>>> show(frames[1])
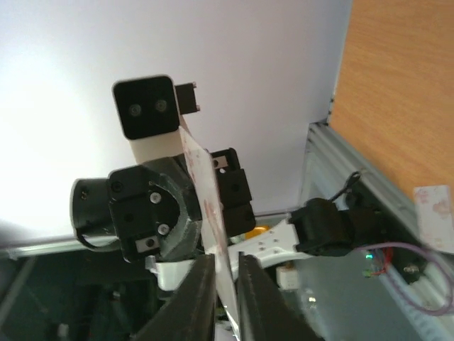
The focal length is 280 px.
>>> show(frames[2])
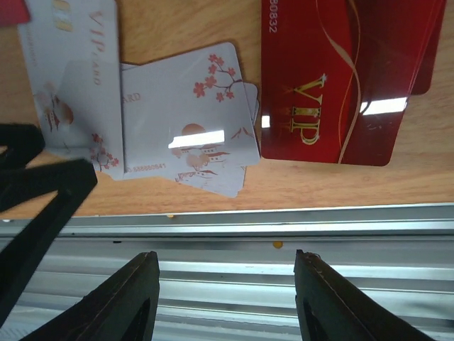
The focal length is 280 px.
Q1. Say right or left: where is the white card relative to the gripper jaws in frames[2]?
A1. left

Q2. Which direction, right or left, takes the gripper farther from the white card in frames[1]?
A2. left

